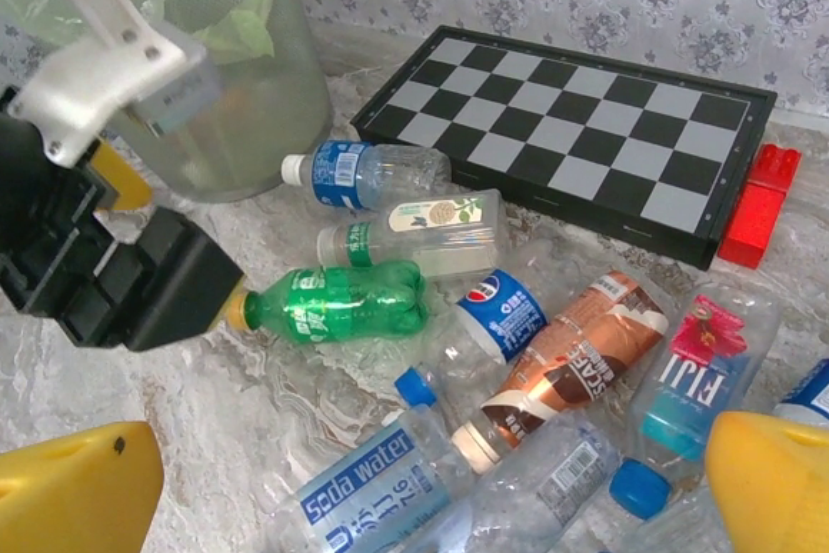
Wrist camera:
Looking at the checkerboard at (633, 153), you'd find the gripper off to the left in this shot.
The gripper is, relative to the green bottle at (316, 305) in this image, on the right.
Horizontally in the image, the red block at (751, 226) is, relative to the green bottle at (316, 305), to the right.
In this shot, the vertical image direction of the green bottle at (316, 305) with respect to the checkerboard at (633, 153) is down.
